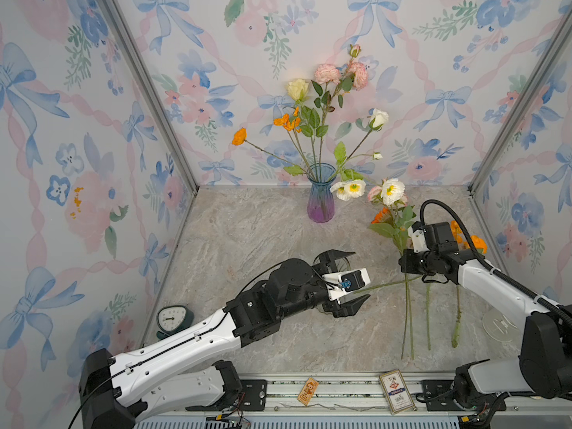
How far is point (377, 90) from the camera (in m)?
0.954
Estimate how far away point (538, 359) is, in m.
0.442
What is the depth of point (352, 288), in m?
0.520
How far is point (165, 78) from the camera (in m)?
0.913
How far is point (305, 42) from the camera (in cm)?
84.8
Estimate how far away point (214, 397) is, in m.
0.616
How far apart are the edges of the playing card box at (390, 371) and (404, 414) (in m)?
0.098
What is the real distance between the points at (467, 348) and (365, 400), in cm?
33.1
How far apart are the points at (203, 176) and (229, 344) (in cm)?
91.0
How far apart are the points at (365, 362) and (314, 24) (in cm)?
94.6
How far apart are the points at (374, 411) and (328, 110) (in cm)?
85.6
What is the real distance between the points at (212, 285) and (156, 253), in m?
0.232
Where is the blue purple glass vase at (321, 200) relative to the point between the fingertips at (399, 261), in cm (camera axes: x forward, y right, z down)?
13.7, -24.0, -19.7
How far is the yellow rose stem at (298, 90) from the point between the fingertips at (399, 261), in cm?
61.1
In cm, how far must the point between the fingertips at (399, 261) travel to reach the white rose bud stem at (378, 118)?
43.3
